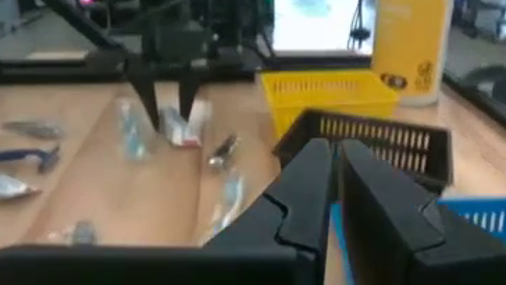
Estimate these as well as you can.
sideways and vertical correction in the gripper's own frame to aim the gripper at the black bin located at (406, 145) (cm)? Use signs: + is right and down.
[10.5, 18.2]

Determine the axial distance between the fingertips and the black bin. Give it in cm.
33.6

